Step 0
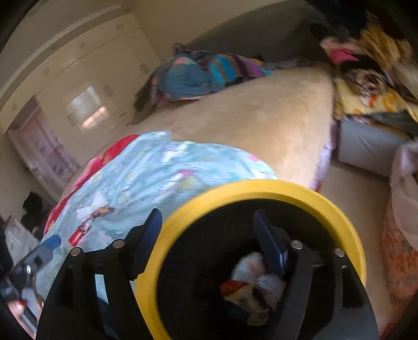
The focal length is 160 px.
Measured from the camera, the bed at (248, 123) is 17.5 inches away.
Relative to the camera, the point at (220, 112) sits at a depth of 24.7 inches.
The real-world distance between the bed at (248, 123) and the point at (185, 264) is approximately 15.6 inches.
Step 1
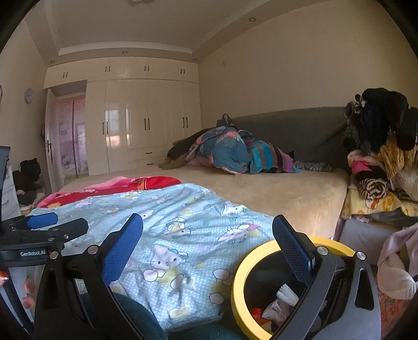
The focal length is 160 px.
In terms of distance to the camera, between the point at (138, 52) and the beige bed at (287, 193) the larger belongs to the point at (138, 52).
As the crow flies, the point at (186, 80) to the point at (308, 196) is 132.2 inches.
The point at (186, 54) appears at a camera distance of 106.0 inches.
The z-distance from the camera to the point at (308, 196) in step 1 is 24.8 inches.
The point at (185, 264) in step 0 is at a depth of 7.6 inches.
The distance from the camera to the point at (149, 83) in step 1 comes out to 104.9 inches.
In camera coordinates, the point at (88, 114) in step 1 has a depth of 83.6 inches.
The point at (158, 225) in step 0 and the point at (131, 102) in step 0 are 119.7 inches apart.
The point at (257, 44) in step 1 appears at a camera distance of 71.1 inches.
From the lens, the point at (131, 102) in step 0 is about 98.3 inches away.
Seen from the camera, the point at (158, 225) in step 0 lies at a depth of 4.5 inches.
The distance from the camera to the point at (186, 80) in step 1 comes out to 121.0 inches.
